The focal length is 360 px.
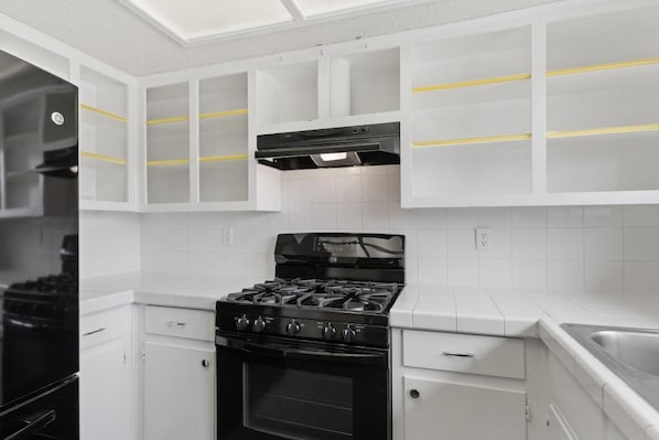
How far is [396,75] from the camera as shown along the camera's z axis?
2039mm

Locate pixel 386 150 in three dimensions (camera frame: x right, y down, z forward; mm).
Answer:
(260, -318, 1650)

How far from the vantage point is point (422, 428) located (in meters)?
1.39

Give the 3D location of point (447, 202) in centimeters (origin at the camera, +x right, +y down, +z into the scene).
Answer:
(55, -8, 168)

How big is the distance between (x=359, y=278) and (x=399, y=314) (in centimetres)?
62

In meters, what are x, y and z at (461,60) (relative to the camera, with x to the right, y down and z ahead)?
(0.70, -0.85, 1.92)

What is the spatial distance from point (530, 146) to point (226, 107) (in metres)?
1.70

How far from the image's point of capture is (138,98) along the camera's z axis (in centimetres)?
228

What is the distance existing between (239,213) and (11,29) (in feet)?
4.59

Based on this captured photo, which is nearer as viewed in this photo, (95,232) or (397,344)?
(397,344)

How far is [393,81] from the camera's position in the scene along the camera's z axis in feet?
6.70

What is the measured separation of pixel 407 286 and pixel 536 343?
724 millimetres

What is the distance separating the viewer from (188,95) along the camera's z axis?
224 centimetres

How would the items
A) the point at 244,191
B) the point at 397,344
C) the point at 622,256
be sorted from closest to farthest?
1. the point at 397,344
2. the point at 622,256
3. the point at 244,191

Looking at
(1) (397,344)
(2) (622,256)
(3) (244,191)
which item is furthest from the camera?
(3) (244,191)

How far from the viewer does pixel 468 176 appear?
1952 mm

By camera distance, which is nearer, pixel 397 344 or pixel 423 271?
pixel 397 344

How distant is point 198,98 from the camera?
2162 mm

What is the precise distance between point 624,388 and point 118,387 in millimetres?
1999

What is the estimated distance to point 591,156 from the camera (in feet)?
5.81

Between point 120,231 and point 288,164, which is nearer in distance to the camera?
point 288,164

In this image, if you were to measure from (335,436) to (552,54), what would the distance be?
2064 mm

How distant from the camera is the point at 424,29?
1.74 m
